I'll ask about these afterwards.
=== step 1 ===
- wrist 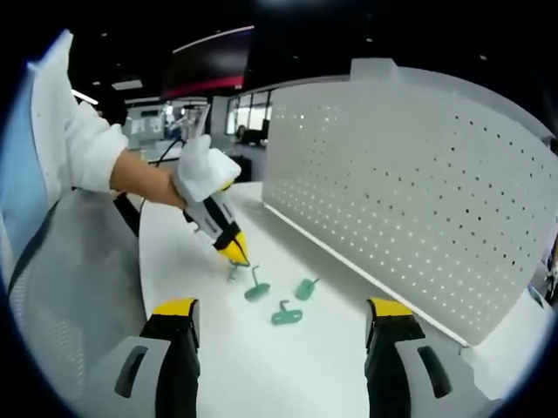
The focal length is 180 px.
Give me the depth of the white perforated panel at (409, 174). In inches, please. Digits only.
9.3
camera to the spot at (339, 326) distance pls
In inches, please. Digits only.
9.1
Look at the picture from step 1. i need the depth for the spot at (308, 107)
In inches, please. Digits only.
14.7
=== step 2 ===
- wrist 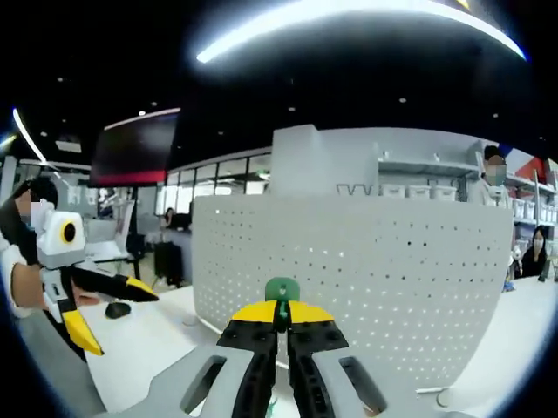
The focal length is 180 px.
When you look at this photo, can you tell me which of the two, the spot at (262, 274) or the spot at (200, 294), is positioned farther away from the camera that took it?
spot at (200, 294)
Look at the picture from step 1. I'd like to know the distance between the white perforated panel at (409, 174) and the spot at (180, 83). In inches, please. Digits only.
40.9
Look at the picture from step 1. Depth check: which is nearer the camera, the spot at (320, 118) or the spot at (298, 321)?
spot at (298, 321)
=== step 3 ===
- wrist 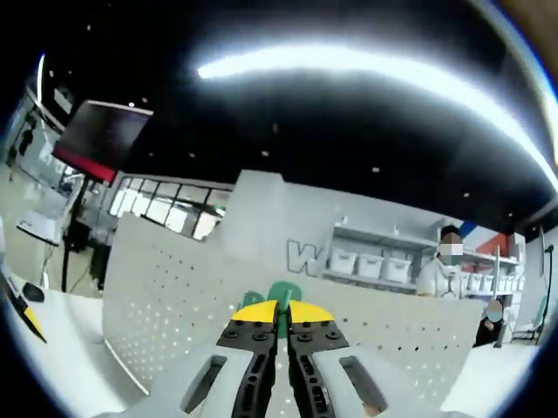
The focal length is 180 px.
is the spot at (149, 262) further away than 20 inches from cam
nope
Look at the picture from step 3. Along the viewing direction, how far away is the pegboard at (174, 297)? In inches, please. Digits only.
8.6
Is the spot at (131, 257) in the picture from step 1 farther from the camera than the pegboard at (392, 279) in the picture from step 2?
yep
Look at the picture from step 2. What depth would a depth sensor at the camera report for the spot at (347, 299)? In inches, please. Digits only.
10.2
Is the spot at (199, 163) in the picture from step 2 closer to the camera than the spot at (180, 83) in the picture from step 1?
nope
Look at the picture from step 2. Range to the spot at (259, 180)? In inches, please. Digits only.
152.9
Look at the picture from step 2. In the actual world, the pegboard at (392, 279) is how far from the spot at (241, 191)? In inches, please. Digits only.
161.8
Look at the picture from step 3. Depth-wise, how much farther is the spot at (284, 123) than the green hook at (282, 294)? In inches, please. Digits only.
77.7
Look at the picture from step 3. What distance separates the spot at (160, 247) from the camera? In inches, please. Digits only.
10.1
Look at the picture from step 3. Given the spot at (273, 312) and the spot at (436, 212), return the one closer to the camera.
spot at (273, 312)
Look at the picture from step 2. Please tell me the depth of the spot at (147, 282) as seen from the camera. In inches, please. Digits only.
82.0
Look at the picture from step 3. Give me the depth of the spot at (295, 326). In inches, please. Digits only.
3.0
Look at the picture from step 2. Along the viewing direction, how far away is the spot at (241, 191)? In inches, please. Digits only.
162.6
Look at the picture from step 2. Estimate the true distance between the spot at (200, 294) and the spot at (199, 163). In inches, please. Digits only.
200.6
